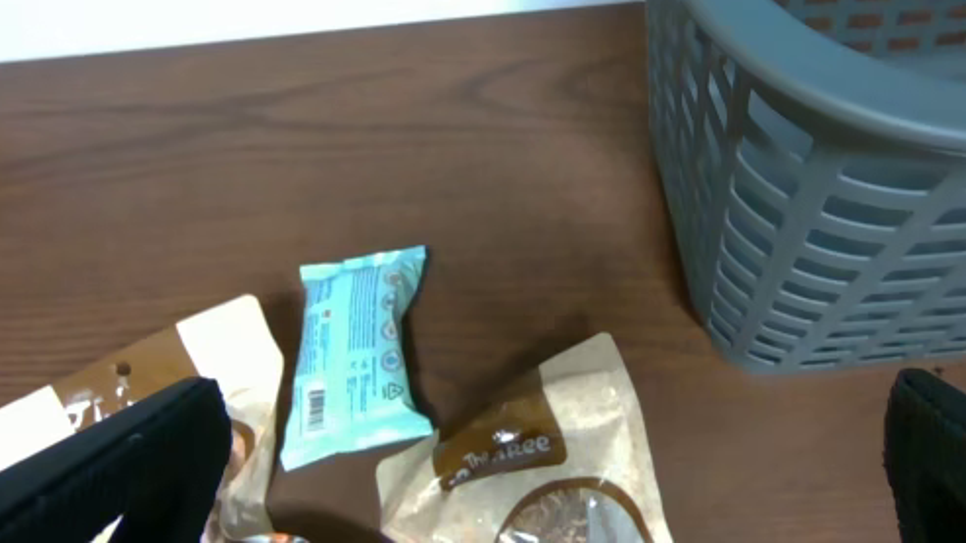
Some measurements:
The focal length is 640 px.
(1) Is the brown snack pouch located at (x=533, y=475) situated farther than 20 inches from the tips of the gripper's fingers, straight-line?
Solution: nope
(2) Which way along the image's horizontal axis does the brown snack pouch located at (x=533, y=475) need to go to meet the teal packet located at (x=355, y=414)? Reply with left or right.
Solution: left
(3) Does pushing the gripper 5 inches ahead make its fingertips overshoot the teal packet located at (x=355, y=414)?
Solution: nope
